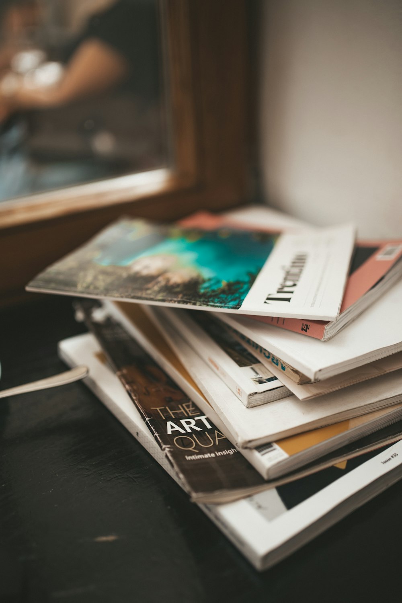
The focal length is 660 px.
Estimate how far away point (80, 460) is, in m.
0.48
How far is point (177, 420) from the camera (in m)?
0.48
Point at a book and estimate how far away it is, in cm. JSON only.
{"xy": [210, 269], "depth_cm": 54.8}
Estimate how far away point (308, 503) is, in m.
0.42
